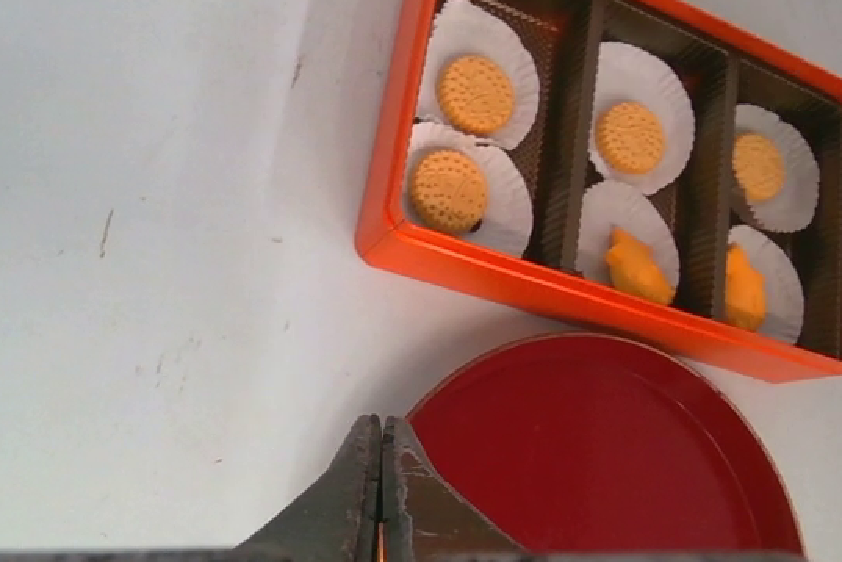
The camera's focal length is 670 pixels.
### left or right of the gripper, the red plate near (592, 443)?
right

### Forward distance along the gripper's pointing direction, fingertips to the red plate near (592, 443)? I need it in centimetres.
12.9

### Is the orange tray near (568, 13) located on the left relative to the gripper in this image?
no

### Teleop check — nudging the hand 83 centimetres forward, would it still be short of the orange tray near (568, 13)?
no

